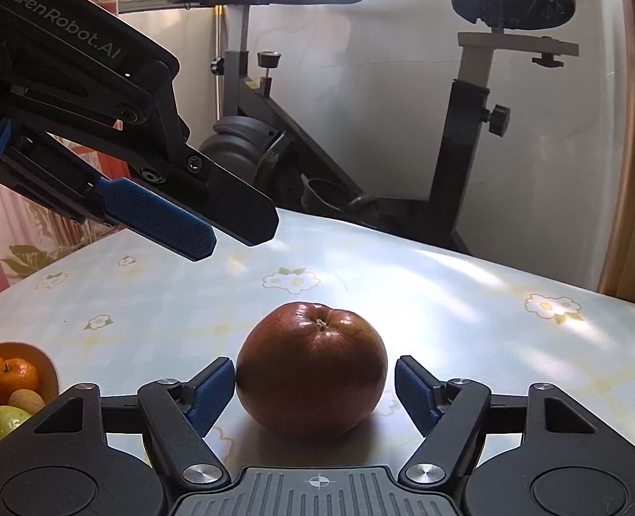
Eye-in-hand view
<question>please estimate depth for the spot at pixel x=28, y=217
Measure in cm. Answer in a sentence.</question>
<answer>Looking through the camera, the spot at pixel x=28, y=217 is about 61.6 centimeters away.</answer>
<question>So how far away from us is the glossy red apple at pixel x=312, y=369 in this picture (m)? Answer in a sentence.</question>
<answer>The camera sees the glossy red apple at pixel x=312, y=369 at a depth of 0.138 meters.</answer>
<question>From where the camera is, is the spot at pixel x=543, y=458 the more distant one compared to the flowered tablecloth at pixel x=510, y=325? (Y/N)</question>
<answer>N</answer>
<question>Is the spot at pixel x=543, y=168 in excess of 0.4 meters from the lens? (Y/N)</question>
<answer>Y</answer>
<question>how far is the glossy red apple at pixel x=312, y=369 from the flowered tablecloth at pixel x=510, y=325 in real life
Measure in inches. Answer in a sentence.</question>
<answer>In the real scene, the flowered tablecloth at pixel x=510, y=325 and the glossy red apple at pixel x=312, y=369 are separated by 5.9 inches, point to point.</answer>
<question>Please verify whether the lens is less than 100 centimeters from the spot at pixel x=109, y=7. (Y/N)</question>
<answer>Y</answer>
